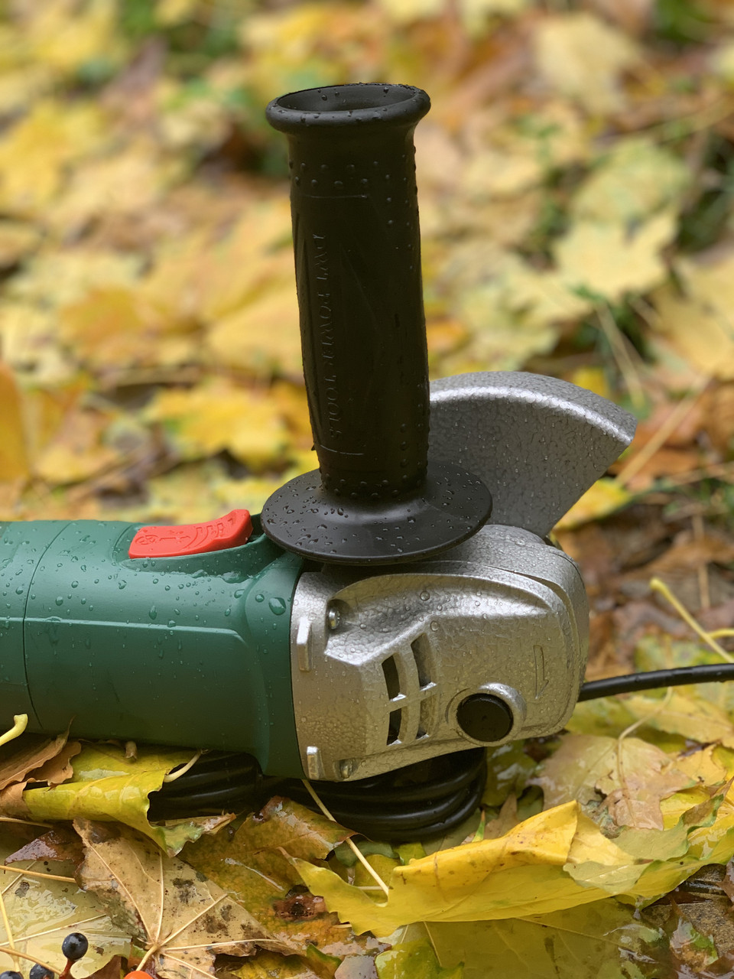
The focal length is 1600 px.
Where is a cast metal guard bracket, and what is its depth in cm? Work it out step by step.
Location: (527, 440)
Edges: (430, 414), (611, 463)
Size in the image = √((611 - 430)² + (463 - 414)²) = 188 px
Real size ≈ 5.5 cm
Distance = focal length · real size / size in the image = 1600 · 5.5 / 188 = 46.8 cm
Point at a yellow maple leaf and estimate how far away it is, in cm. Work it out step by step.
Location: (222, 423)
Edges: (147, 406), (289, 439)
Size in the image = √((289 - 147)² + (439 - 406)²) = 146 px
Real size ≈ 6.2 cm
Distance = focal length · real size / size in the image = 1600 · 6.2 / 146 = 67.9 cm
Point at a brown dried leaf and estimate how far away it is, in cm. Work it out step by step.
Location: (612, 777)
Edges: (542, 765), (689, 785)
Size in the image = √((689 - 542)² + (785 - 765)²) = 148 px
Real size ≈ 4.4 cm
Distance = focal length · real size / size in the image = 1600 · 4.4 / 148 = 47.6 cm
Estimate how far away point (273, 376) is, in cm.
73.5
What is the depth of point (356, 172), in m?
0.408
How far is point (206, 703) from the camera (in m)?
0.452
